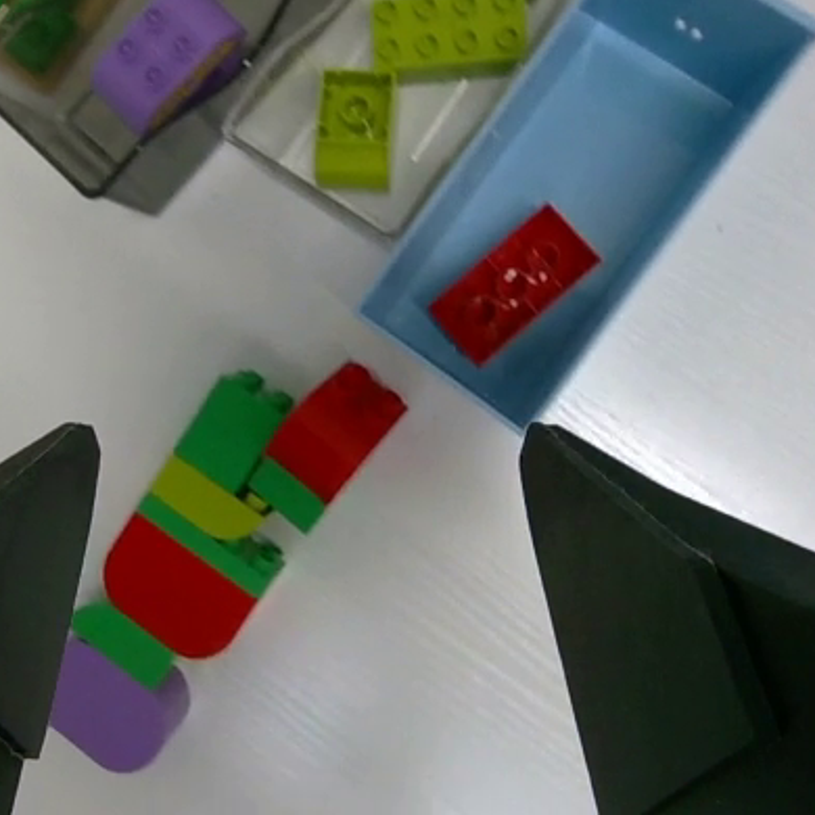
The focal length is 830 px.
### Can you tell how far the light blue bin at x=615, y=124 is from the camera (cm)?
34.3 centimetres

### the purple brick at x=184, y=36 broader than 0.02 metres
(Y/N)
Y

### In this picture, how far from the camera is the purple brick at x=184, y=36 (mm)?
322 millimetres

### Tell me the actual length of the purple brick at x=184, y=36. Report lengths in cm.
6.0 centimetres

